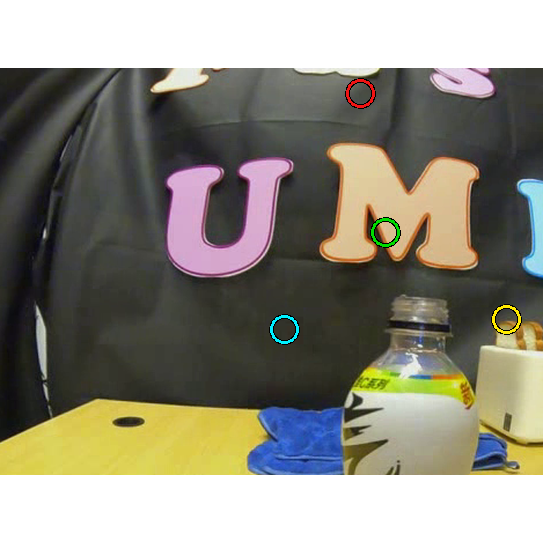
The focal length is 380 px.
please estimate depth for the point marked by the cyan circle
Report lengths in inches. 31.2 inches
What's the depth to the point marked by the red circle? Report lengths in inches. 33.1 inches
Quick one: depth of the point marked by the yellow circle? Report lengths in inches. 28.6 inches
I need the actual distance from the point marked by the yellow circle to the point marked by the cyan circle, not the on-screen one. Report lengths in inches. 20.4 inches
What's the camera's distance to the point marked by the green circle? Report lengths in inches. 30.5 inches
